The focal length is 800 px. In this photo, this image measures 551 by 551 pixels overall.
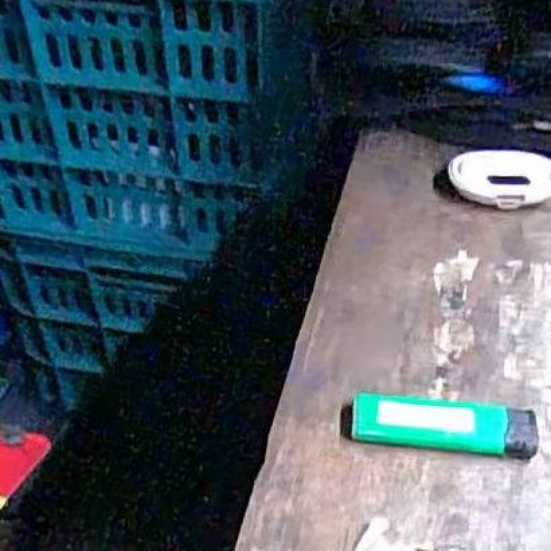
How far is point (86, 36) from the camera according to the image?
2.010 feet

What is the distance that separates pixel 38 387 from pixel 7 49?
42.8 cm

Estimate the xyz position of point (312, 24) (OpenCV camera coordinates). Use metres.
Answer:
(0.025, -0.175, 0.564)

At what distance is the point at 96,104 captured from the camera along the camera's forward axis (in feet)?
2.170

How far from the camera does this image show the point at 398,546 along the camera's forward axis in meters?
0.328

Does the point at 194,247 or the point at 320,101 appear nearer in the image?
the point at 320,101

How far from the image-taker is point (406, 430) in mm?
357

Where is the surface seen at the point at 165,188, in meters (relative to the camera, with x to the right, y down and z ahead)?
(-0.098, -0.077, 0.714)

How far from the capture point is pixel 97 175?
0.713m

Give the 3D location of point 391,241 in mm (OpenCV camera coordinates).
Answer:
(66, -19, 459)

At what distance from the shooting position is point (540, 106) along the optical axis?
47.7 centimetres

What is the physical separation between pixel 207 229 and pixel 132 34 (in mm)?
206

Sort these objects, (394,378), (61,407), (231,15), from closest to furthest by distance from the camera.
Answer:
1. (394,378)
2. (231,15)
3. (61,407)

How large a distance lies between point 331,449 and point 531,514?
8.9cm

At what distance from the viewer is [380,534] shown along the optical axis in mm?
330

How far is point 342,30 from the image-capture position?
56.5 cm

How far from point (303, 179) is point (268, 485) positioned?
38.2cm

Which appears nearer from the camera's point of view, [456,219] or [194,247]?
[456,219]

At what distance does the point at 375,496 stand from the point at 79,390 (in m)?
0.636

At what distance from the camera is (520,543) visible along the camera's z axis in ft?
1.085

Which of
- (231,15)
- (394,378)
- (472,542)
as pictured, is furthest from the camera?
(231,15)

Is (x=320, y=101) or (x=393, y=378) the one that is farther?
(x=320, y=101)

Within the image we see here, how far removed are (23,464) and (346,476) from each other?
1.804 feet
